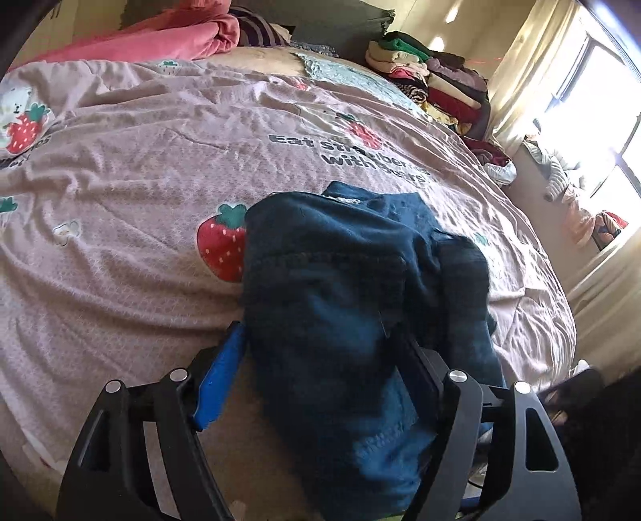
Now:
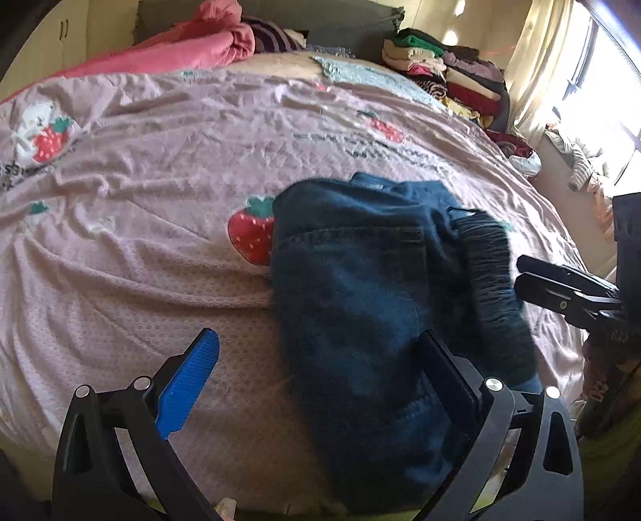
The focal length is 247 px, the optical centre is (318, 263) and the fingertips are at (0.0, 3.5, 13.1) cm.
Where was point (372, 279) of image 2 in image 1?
[349, 308]
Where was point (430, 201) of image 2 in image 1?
[407, 217]
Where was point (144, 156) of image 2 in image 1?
[114, 153]
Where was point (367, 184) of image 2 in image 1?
[343, 197]
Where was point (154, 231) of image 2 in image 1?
[121, 238]
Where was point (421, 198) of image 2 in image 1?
[398, 214]
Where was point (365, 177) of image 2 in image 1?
[342, 187]
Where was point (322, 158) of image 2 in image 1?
[297, 164]
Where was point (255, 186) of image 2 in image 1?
[227, 193]
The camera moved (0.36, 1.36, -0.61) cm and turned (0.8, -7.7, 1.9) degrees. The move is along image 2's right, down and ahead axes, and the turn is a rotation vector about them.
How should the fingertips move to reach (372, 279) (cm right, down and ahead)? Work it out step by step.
Same point in image 1: (349, 308)
Lens distortion: small
Without the rotation = (349, 308) rotated by (-0.8, 7.7, -1.9) degrees = (385, 311)
Shift in y = 311 - 279 = 32 px
Pixels from centre = 311 - 263 = 48 px
Depth = (focal length * move down - pixels from centre * move ahead) / shift = (247 * 1.36 - 48 * (-0.61)) / 32 = (335.92 - (-29.28)) / 32 = 365.2 / 32 = 11.4 cm
Right of the camera = (x - centre x) * depth / focal length = (372 - 318) * 11.4 / 247 = 2.5 cm
Down from the camera = (y - centre y) * depth / focal length = (279 - 263) * 11.4 / 247 = 0.7 cm
Offset = (right, down, depth) - fingertips = (2.5, 0.7, 11.4) - (0.0, 3.5, 13.1) = (2.5, -2.8, -1.7) cm
Would closing now pinch that exact spot? no
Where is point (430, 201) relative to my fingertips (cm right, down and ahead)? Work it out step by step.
Same point in image 1: (407, 217)
Lens distortion: too large to triangulate
Depth by eye ≈ 18.3 cm
Right of the camera ≈ 9.2 cm
Down from the camera ≈ -5.1 cm
Offset = (right, down, depth) - fingertips = (9.2, -5.1, 18.3) - (0.0, 3.5, 13.1) = (9.2, -8.6, 5.2) cm
Would closing now pinch that exact spot? no
